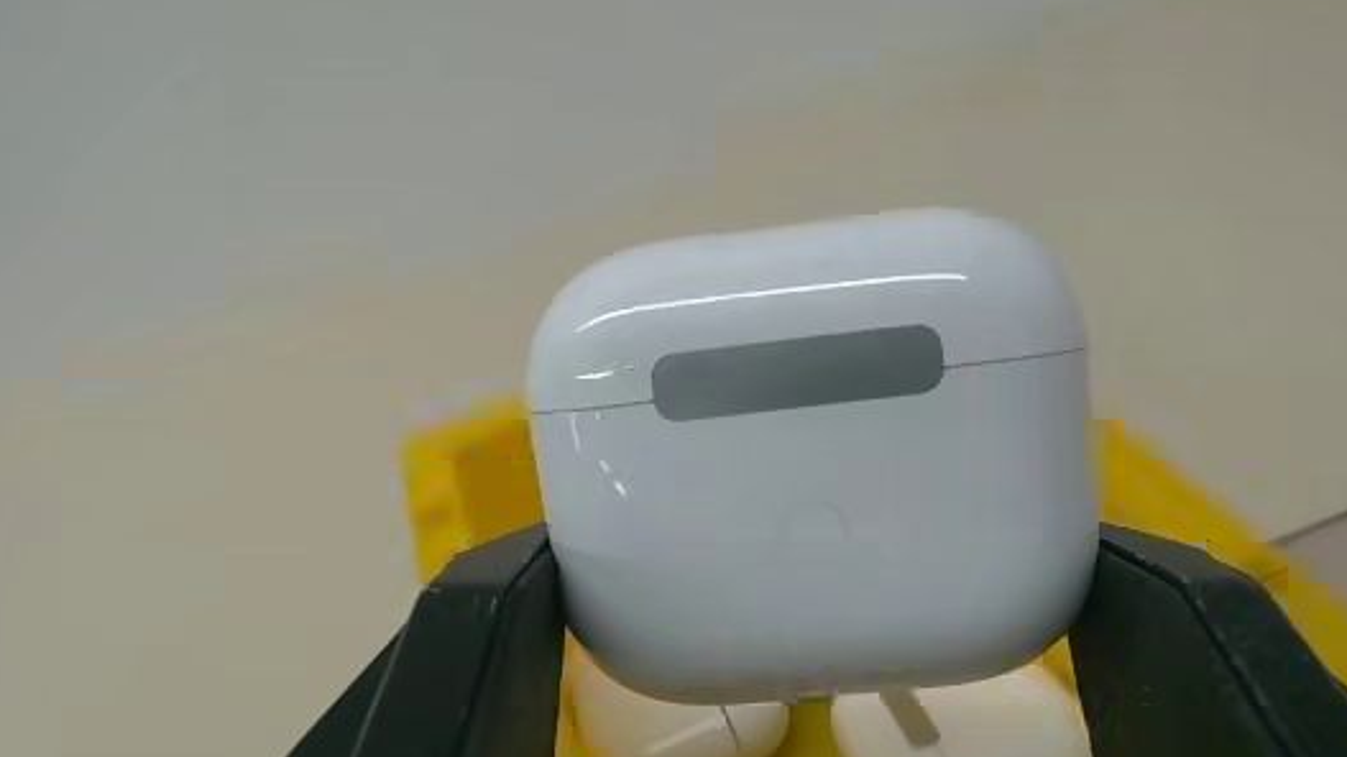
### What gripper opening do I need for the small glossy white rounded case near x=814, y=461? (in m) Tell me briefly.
In reality, the small glossy white rounded case near x=814, y=461 is 0.05 meters wide.

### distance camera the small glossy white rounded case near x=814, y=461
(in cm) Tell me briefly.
Measured from the camera, the small glossy white rounded case near x=814, y=461 is 9 centimeters away.

